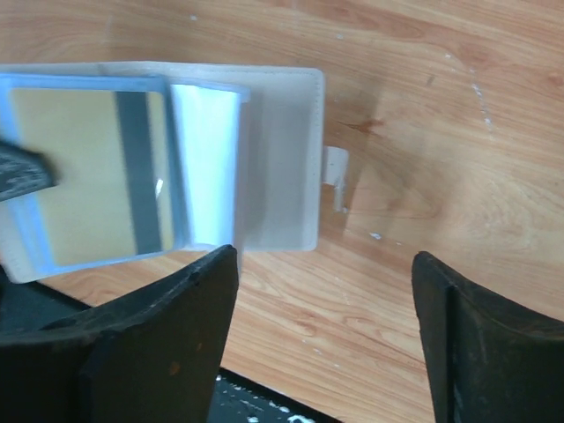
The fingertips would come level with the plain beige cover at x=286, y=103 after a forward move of 7 centimeters.
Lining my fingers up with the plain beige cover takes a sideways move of 2 centimeters left.
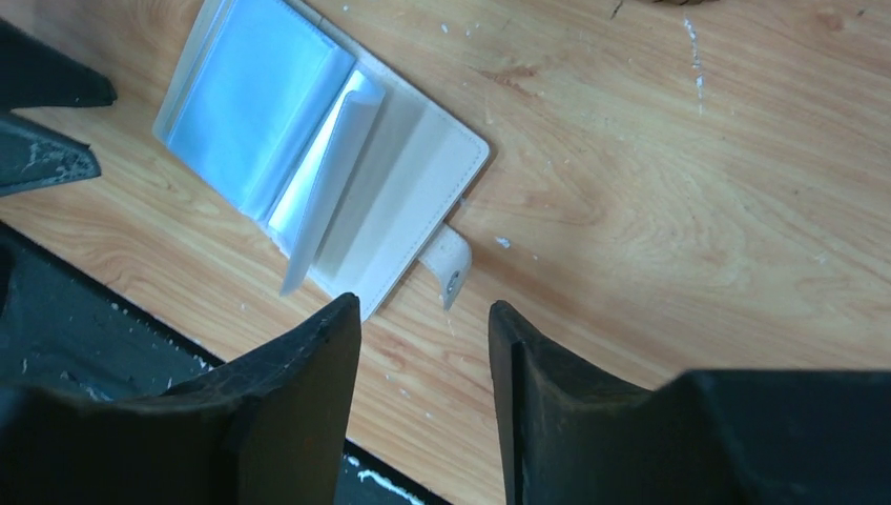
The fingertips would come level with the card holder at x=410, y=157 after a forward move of 8 centimeters.
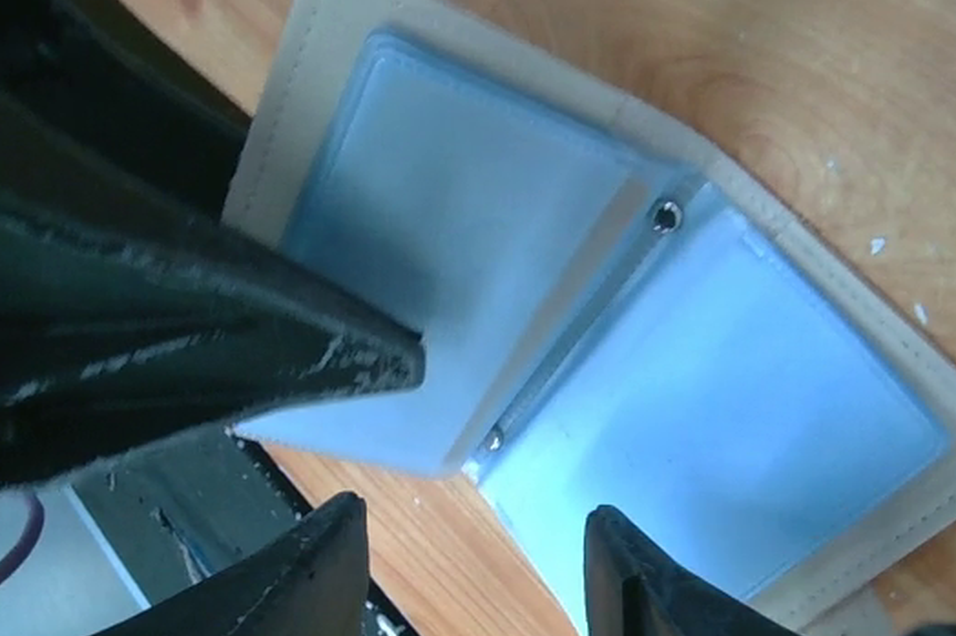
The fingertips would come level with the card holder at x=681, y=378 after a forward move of 3 centimeters.
